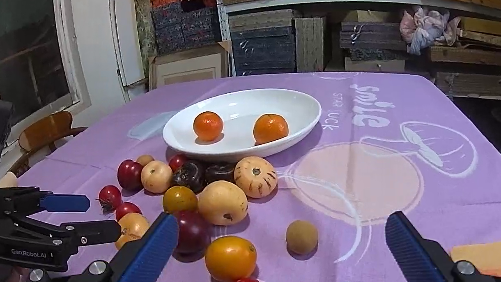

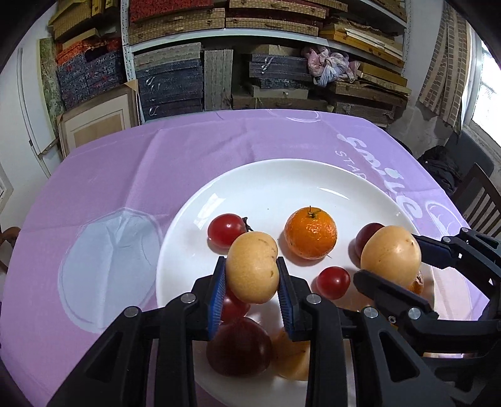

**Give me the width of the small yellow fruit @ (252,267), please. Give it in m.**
0.029 meters

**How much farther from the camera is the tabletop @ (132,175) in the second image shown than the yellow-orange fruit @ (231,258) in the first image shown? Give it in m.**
0.099 meters

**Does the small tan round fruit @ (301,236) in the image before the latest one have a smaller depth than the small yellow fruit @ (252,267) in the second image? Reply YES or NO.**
NO

